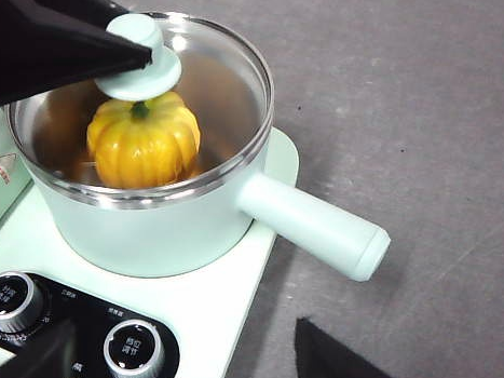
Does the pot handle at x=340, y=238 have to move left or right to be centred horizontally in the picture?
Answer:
left
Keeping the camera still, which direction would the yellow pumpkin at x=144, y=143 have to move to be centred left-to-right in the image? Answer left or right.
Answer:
right
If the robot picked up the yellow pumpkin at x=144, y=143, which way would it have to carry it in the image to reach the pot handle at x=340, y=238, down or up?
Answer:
down
